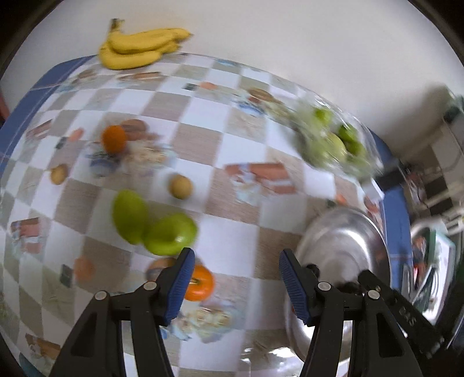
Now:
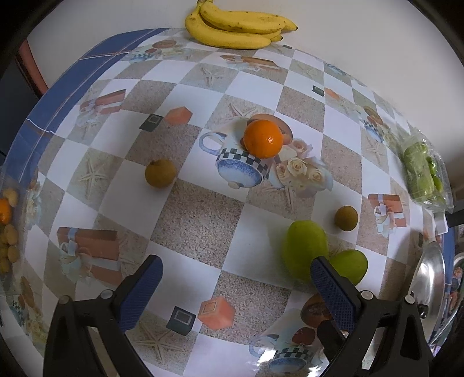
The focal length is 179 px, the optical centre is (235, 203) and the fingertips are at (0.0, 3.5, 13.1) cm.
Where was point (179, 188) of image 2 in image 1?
[69, 184]
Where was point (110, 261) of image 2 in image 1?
[35, 237]
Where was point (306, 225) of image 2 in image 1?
[122, 196]
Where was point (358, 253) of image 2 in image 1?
[180, 219]
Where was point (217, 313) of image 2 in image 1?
[84, 268]
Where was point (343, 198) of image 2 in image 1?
[187, 172]
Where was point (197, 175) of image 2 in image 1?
[78, 173]
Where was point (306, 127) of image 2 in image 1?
[162, 121]
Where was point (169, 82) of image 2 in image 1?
[76, 110]
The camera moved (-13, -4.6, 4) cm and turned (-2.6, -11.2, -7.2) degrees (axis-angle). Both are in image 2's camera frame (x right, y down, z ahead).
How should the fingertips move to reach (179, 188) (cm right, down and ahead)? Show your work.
Match in image 1: (69, 184)
Lens distortion: too large to triangulate
Estimated depth ≈ 15.4 cm
Right of the camera = (x - centre x) · depth / focal length = (179 - 235) · 15.4 / 179 = -4.8 cm
Down from the camera = (y - centre y) · depth / focal length = (188 - 203) · 15.4 / 179 = -1.3 cm
From the fingertips = (right, down, depth) - fingertips = (-4.8, -1.3, 15.4) - (0.0, 3.5, 13.1) = (-4.8, -4.8, 2.3) cm
Between the fingers? no
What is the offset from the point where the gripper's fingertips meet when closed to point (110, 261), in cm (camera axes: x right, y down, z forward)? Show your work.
Match in image 1: (35, 237)
Lens distortion: too large to triangulate
Estimated depth ≈ 12.7 cm
Right of the camera ≈ -11.4 cm
Down from the camera ≈ 5.3 cm
From the fingertips = (right, down, depth) - fingertips = (-11.4, 5.3, 12.7) - (0.0, 3.5, 13.1) = (-11.4, 1.8, -0.4) cm
Between the fingers? no
